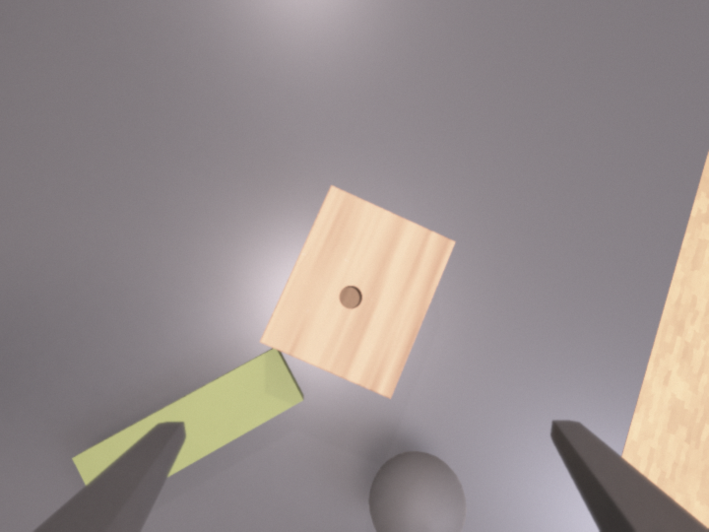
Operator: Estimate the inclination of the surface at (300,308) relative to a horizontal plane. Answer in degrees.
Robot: 0
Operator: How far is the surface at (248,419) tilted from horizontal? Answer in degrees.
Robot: 0
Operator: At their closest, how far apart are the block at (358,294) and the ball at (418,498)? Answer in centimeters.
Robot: 3
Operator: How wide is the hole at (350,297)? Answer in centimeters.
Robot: 1
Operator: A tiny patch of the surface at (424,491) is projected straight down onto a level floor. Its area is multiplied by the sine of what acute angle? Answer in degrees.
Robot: 55
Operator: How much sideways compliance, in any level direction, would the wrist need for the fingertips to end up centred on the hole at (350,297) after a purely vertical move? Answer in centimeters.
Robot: 3
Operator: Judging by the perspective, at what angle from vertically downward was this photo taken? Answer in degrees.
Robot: 8
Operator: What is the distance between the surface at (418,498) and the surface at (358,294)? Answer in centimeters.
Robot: 9
